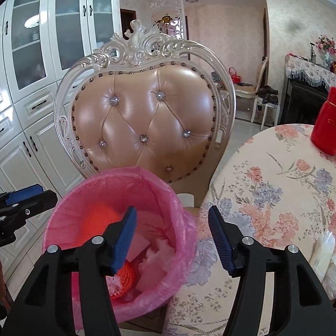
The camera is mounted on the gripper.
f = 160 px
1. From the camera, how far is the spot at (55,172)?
approximately 1080 millimetres
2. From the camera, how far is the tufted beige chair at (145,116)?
approximately 403 millimetres
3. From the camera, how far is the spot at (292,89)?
approximately 1355 millimetres
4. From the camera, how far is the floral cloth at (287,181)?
approximately 286 millimetres
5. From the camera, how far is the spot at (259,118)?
approximately 2174 millimetres
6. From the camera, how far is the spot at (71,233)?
approximately 258 millimetres
